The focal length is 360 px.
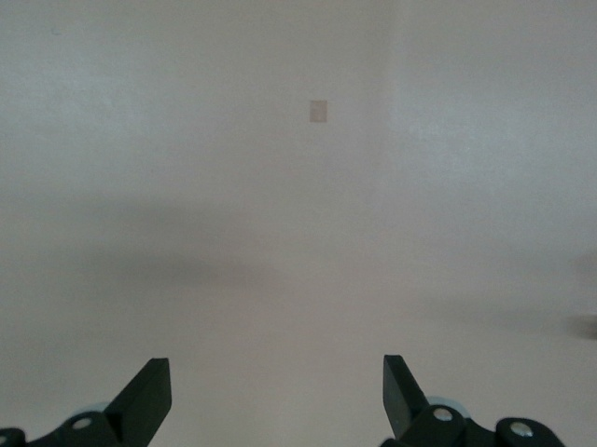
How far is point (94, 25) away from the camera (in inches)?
18.94

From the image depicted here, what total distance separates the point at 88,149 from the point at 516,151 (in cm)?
60.7

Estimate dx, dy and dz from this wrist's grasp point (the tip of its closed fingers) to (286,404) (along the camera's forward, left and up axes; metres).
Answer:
(0.412, 0.013, -0.222)

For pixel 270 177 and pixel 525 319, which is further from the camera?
pixel 525 319

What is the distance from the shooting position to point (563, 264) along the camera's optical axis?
0.536m

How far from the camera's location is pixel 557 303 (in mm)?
546

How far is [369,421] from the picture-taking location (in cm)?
58.1

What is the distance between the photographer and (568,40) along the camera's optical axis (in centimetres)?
48.2

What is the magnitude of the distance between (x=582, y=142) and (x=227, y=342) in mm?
594

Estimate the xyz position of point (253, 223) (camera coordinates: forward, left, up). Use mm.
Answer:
(526, 70, 5)

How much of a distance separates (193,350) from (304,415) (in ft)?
0.679

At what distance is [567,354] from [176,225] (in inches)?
24.88

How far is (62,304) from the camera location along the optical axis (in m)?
0.549

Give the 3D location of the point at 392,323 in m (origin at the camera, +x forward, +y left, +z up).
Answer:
(0.552, -0.139, -0.147)

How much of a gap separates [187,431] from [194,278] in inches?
10.32

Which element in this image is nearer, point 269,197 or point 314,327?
point 269,197

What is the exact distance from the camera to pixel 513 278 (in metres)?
0.540

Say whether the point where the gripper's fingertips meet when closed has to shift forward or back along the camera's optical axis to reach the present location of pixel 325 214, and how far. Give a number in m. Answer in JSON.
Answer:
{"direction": "forward", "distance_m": 0.359}

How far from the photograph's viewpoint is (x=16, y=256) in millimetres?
536

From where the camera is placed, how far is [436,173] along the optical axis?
513mm

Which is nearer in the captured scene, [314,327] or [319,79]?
[319,79]

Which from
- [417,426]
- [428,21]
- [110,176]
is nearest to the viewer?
[417,426]

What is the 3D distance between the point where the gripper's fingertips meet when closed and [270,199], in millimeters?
372

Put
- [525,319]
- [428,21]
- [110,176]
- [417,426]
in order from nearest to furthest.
[417,426]
[428,21]
[110,176]
[525,319]

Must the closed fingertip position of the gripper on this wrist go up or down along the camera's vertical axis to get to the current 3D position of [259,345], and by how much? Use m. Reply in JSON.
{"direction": "down", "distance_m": 0.121}

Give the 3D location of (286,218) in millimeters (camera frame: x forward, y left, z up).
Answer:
(525, 21, 13)

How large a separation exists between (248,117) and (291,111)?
60 mm
